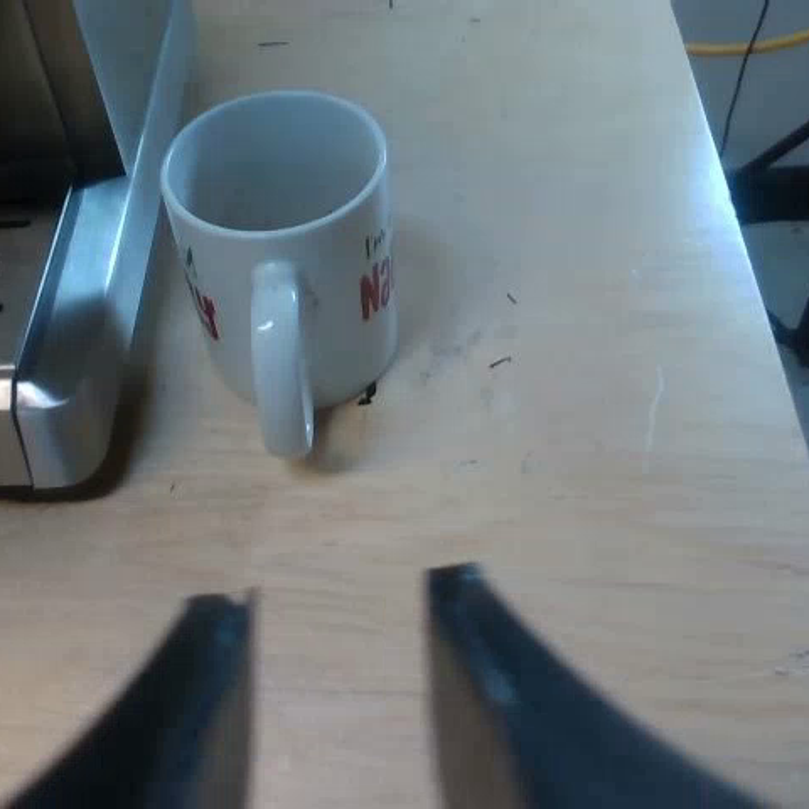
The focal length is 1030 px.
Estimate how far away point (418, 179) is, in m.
0.50
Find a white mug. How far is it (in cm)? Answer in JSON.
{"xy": [280, 253], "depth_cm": 35.0}
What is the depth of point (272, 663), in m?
0.35
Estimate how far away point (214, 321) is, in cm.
39.1
